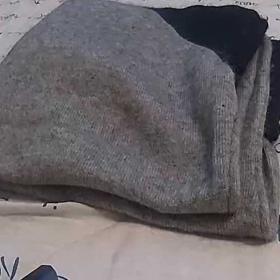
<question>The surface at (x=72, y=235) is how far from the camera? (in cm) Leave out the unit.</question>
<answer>19.5</answer>
